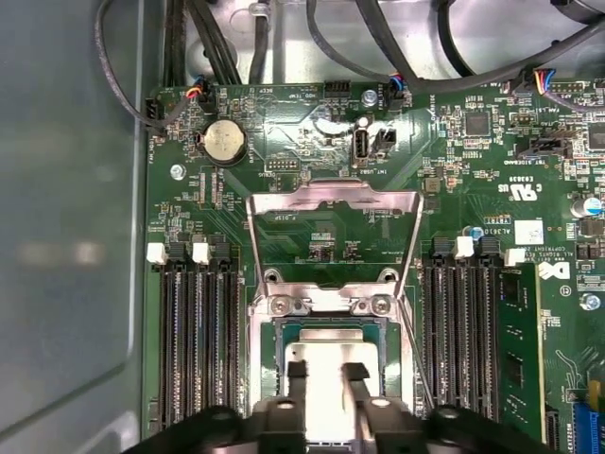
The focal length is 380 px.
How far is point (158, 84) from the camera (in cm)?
19.8
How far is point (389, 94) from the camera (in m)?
0.173
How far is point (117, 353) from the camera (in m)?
0.162
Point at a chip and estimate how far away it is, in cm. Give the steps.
Position in the image: (475, 120)
Edges: (465, 123), (489, 123)
Size in pixels = 489 - 465 = 24 px
Physical size ≈ 1.1 cm
Distance = focal length · physical size / size in pixels = 380 · 1.1 / 24 = 17.4 cm
